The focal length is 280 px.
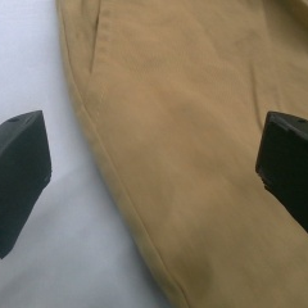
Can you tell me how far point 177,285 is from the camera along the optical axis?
0.12m

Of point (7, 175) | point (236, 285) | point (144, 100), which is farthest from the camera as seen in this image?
point (144, 100)

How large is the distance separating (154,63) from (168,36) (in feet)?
0.07

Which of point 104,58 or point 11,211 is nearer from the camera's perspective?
point 11,211

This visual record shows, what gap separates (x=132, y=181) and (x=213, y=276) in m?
0.06

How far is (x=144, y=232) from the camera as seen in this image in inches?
4.86

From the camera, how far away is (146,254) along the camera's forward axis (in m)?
0.12

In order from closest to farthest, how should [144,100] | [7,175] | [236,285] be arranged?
[7,175] < [236,285] < [144,100]

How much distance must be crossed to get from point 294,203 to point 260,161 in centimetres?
1.9

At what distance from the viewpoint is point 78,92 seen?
0.14 m

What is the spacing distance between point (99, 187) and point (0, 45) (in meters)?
0.10

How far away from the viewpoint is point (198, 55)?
161 mm

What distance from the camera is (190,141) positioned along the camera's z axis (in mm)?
143

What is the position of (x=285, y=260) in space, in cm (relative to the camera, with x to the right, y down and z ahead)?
(6.0, 4.9, 13.1)

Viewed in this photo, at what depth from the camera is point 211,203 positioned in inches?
5.27

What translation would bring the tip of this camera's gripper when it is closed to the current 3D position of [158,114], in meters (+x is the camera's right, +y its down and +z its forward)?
(0.005, -0.016, 0.037)

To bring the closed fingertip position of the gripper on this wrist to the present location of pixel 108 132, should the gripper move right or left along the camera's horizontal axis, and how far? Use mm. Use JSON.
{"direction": "left", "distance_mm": 20}

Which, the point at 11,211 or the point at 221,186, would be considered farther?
the point at 221,186

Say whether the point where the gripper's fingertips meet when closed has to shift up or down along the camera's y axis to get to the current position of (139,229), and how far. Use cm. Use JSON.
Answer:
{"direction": "down", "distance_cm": 3.8}

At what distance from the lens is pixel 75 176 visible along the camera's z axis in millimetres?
130

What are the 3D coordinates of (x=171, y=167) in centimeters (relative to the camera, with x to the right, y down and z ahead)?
(0.8, 0.7, 13.7)

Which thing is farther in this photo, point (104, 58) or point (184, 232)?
point (104, 58)

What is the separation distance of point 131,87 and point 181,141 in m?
0.04

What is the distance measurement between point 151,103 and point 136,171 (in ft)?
0.12

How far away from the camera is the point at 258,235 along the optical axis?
13.3 centimetres

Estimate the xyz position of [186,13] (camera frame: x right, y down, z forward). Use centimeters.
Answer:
(2.0, -8.6, 17.2)

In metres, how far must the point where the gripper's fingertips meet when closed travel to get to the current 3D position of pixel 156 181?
0.03
